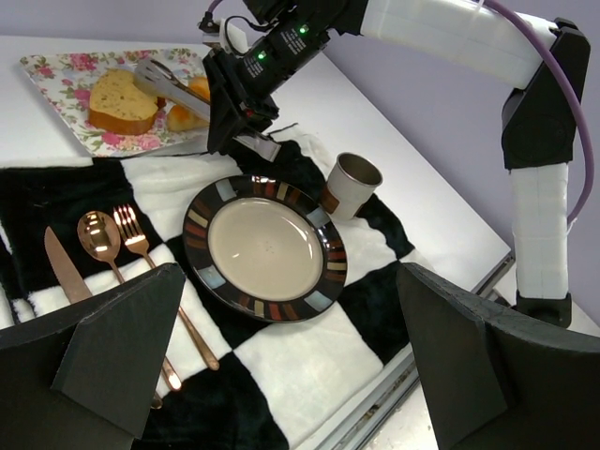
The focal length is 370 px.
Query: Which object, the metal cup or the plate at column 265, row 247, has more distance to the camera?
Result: the metal cup
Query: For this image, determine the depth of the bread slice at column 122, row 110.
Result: 50.6 cm
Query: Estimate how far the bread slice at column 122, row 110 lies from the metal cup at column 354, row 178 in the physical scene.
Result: 35.0 cm
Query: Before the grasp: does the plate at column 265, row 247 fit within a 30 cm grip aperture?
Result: yep
